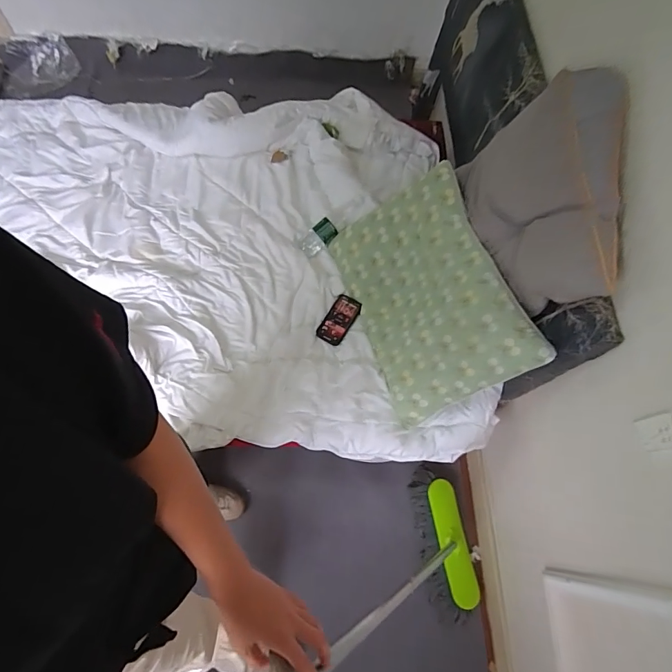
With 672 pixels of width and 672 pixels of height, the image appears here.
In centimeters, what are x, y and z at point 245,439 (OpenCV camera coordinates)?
(-23.5, 26.9, 103.8)

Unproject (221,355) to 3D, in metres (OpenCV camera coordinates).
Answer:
(-0.317, 0.056, 1.118)

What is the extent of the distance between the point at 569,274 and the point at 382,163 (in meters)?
0.811

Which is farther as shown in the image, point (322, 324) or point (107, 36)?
point (107, 36)

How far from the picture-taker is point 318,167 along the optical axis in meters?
1.347

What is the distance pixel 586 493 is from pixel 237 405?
92.4 cm

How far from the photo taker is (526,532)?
1157 mm

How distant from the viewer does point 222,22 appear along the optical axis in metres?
1.967

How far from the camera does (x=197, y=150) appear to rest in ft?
4.573

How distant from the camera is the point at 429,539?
125.4cm

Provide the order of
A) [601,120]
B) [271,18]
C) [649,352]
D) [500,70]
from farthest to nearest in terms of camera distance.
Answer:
[271,18], [500,70], [649,352], [601,120]

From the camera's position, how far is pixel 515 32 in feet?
3.715

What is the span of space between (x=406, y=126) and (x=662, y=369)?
102.0cm

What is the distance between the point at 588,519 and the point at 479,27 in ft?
4.515

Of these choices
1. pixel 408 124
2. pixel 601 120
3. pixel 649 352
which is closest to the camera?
pixel 601 120

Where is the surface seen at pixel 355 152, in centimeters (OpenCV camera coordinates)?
(5.8, -59.6, 140.0)

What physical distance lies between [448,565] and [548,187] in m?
1.039

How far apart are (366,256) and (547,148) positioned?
19.07 inches

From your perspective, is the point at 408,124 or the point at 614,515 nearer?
the point at 614,515

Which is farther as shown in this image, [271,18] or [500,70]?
[271,18]

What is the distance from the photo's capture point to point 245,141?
4.563ft

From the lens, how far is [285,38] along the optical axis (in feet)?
6.431

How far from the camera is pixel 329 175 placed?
4.364ft
